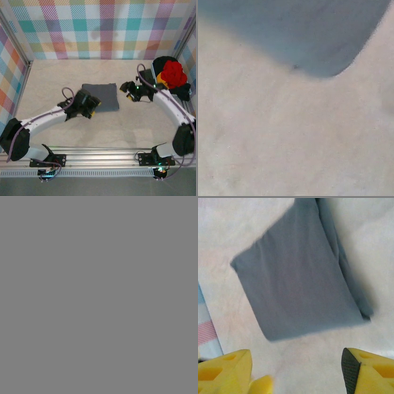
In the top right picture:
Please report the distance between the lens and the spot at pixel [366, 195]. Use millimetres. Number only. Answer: 516
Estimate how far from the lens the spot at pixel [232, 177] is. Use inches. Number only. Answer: 11.1
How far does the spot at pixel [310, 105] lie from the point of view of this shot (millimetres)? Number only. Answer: 312
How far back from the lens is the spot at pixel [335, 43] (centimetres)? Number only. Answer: 29.7
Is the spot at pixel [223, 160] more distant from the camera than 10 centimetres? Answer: yes
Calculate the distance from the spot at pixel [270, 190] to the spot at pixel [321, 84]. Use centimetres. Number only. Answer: 10.3
